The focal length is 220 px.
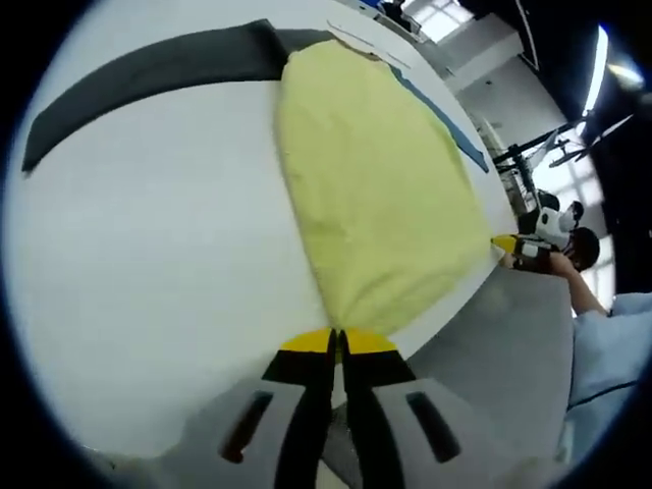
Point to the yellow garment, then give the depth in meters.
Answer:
[378,184], 0.180 meters

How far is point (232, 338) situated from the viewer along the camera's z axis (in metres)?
0.09

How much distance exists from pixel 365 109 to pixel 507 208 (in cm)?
68.2

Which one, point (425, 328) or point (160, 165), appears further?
point (425, 328)

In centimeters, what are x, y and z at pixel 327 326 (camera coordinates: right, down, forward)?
(-0.5, 5.4, 12.4)

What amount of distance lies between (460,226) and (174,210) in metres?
0.31

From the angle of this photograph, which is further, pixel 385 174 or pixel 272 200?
pixel 385 174

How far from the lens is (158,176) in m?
0.09

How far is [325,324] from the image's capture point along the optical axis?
0.404 ft

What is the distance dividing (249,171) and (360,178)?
0.09m

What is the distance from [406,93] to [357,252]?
1.080ft

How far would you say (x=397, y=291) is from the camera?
0.16 meters

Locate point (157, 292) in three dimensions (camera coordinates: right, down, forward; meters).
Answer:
(-0.090, 0.027, 0.077)

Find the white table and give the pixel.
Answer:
(153, 285)

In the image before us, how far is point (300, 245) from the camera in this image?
129 millimetres

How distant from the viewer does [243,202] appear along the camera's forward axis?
4.59 inches

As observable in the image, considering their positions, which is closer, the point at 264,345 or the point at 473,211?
the point at 264,345

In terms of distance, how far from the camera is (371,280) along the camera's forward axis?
0.15 meters

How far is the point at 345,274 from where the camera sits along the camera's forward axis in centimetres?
13.7
